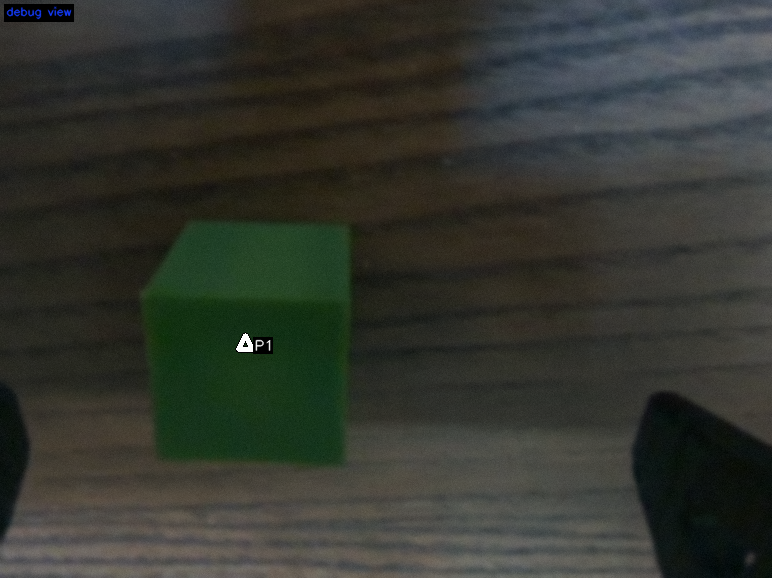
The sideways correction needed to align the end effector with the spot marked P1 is 0.010 m left.
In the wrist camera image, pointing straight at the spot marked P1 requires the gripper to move up.
